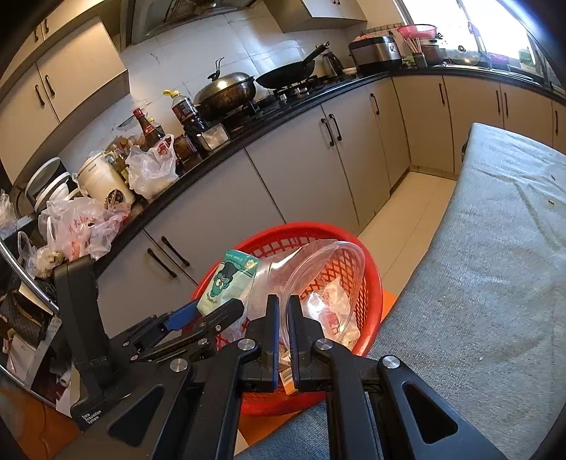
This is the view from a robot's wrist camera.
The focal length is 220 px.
Prompt: Quick one: pixel [203, 310] nearer the lens than pixel [208, 209]? (Y/N)
Response: Y

Prompt: Report the depth difference of pixel [297, 213] with respect to pixel [403, 350]. I need it in meters.
Response: Pixel [297, 213] is 0.736 m farther back.

Prompt: How far does pixel [208, 209] sit from pixel [297, 213] in meters?
Response: 0.364 m

Prompt: Give me the direct distance from pixel [344, 238] to pixel [232, 124]. I need it in meters.
Response: Just about 0.799 m.

Prompt: i need the depth for pixel [344, 238]
I need it in meters.
Response: It's about 0.205 m away.

Prompt: Pixel [232, 124] is how far from the camera in meters?
Response: It's about 0.783 m away.

Prompt: depth from camera for pixel [134, 141]
I need it in meters.
Response: Roughly 0.741 m.

